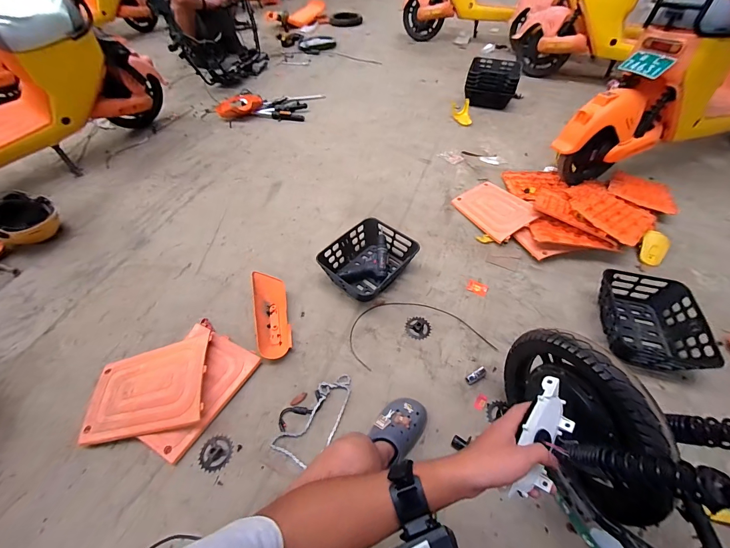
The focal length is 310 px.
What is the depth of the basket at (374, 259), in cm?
118.3
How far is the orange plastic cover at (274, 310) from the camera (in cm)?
106.9
